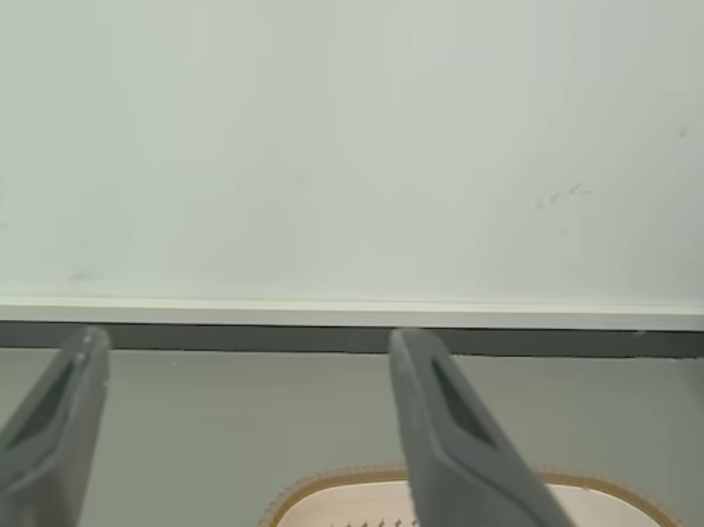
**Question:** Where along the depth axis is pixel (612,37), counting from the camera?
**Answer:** 0.667 metres

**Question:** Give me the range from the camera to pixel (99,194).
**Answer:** 0.681 metres

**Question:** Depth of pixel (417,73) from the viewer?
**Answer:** 0.661 metres

